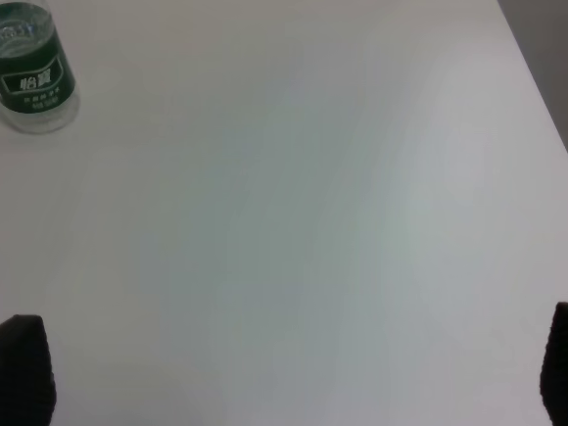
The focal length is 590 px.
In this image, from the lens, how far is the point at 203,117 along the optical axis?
47.3cm

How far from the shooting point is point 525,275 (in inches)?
15.34

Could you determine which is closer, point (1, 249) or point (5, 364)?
point (5, 364)

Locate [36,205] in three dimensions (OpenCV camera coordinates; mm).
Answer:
(-174, -5, 418)

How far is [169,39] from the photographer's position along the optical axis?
53.2 cm

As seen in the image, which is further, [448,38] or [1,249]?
[448,38]

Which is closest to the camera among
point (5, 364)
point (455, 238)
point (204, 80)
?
point (5, 364)

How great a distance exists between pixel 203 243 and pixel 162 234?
0.029 meters

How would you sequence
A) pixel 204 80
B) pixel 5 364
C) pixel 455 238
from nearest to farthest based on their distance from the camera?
pixel 5 364, pixel 455 238, pixel 204 80

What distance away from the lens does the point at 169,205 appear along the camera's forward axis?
420mm

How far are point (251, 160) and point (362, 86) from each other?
0.124 metres

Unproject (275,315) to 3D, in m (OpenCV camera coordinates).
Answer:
(-0.005, 0.065, 0.369)

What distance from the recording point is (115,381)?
1.122 feet

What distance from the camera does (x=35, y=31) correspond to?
408 mm

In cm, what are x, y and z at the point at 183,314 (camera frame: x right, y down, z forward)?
(-6.3, 6.4, 36.8)

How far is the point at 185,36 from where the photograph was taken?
1.753 ft

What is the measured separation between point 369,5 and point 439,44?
0.267 feet

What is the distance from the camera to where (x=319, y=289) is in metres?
0.381

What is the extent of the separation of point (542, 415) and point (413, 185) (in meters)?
0.175

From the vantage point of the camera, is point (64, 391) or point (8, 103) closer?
point (64, 391)

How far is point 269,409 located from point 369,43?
0.340 meters

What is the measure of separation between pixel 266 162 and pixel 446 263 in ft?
0.493

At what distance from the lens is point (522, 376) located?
348 mm
